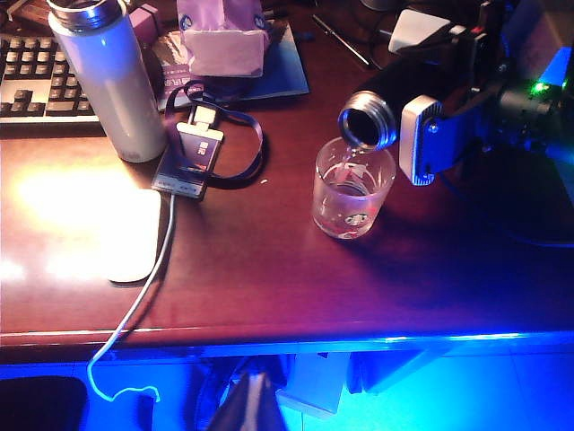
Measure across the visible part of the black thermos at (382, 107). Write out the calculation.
Physical span ≈ 9.9 cm
Edge pixels: (346, 140), (431, 65)
Span in pixels = sqrt((431 - 346)^2 + (140 - 65)^2) = 113 px
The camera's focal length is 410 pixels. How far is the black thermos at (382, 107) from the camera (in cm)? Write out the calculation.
Depth = focal length * physical span / span in pixels = 410 * 9.9 / 113 = 35.9 cm
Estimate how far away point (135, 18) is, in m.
0.578
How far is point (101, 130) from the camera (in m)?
0.529
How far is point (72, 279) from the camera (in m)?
0.428
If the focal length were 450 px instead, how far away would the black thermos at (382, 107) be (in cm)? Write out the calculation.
Depth = focal length * physical span / span in pixels = 450 * 9.9 / 113 = 39.4 cm
